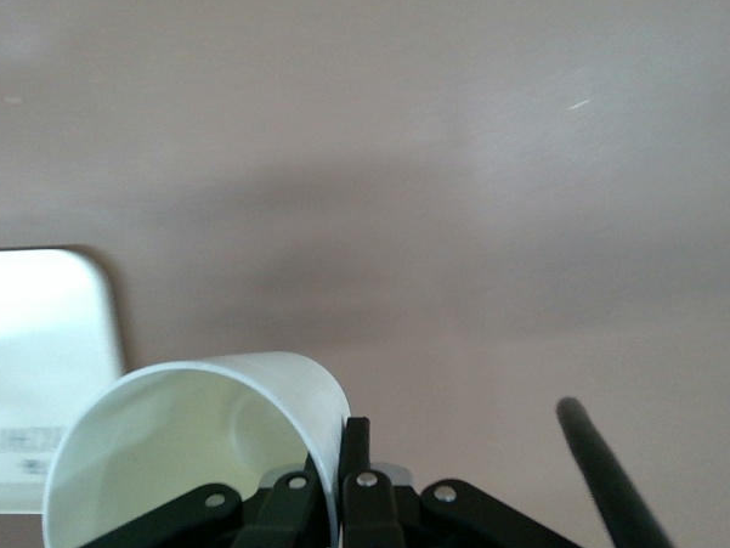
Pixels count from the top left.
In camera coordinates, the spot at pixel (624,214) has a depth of 0.303 m.
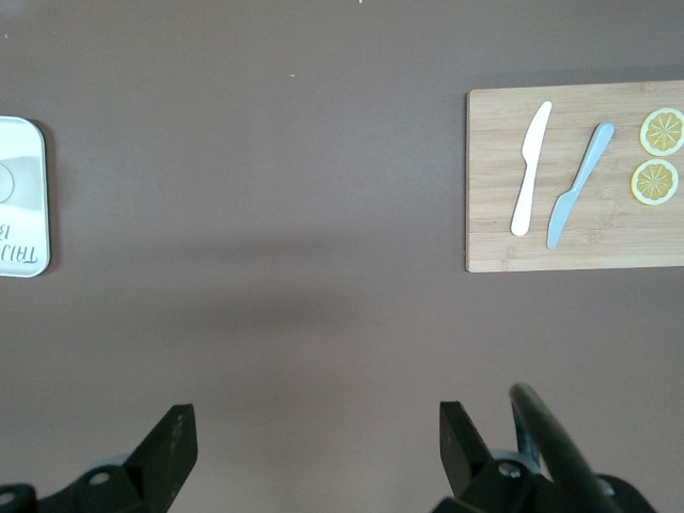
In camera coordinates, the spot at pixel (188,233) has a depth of 0.579 m.
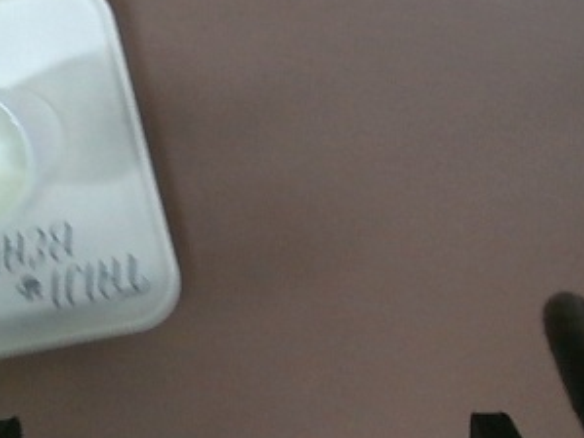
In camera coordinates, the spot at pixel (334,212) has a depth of 0.465 m.
